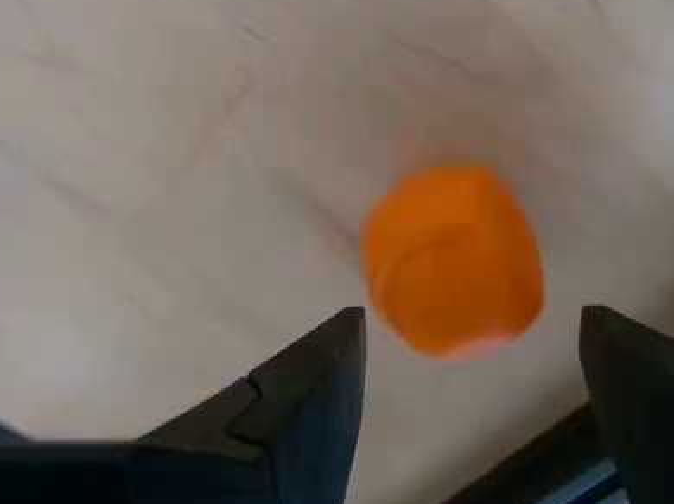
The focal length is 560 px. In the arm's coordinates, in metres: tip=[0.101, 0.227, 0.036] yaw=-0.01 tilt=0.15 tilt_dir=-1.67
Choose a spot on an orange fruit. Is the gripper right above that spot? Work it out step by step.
Orange fruit: pixel (446, 237)
Where the gripper would land: (471, 328)
Offset right in the image ≈ -0.004 m
Offset up in the image ≈ 0.018 m
Image right, in the arm's axes = (cos(yaw), sin(yaw)) = (cos(-0.01), sin(-0.01)) = (1.000, -0.010)
Image up, in the arm's axes = (-sin(yaw), cos(yaw)) = (0.010, 1.000)
Move = offset right × image right + offset up × image up = -0.004 × (1.000, -0.010) + 0.018 × (0.010, 1.000) = (-0.004, 0.018) m
New position = tip + move = (0.101, 0.227) + (-0.004, 0.018) = (0.097, 0.245) m
Length of the move = √((-0.004)² + 0.018²) = 0.018 m
Lined up (within 0.02 m)? 0.018 < 0.02, so yes
